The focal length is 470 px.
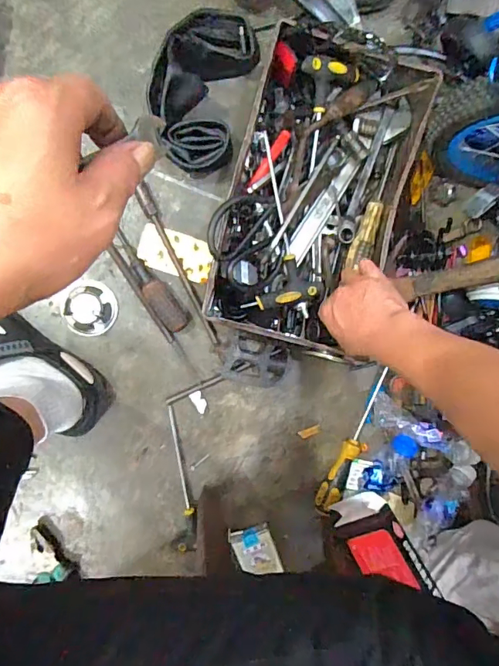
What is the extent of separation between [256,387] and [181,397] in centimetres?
10.8

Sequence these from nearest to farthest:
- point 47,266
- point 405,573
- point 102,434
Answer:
point 47,266 → point 405,573 → point 102,434

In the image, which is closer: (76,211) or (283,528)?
(76,211)

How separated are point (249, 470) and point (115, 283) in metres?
0.329

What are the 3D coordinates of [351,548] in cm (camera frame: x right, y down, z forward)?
(13.5, 28.6, 61.9)

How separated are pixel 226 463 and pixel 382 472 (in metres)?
0.217

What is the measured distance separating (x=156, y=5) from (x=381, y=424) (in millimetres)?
641

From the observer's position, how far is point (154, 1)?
2.042ft

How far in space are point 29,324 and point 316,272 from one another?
0.396m

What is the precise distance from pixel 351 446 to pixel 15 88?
603 mm

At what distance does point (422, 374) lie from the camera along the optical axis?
0.392m

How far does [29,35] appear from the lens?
62.0 centimetres

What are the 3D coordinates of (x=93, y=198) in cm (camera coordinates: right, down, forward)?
(-6.3, -5.4, 18.7)

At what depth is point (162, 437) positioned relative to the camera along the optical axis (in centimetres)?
66.4

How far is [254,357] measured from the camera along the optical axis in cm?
64.1

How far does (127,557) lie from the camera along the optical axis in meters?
0.675

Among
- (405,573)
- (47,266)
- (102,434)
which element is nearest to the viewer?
(47,266)

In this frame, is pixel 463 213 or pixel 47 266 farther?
pixel 463 213

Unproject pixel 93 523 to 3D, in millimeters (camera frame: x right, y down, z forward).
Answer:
(-223, 272, 669)

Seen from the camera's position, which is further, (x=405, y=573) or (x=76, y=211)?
(x=405, y=573)

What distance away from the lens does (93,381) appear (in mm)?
631

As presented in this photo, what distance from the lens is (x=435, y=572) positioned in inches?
25.15

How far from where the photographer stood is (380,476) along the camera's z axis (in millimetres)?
624
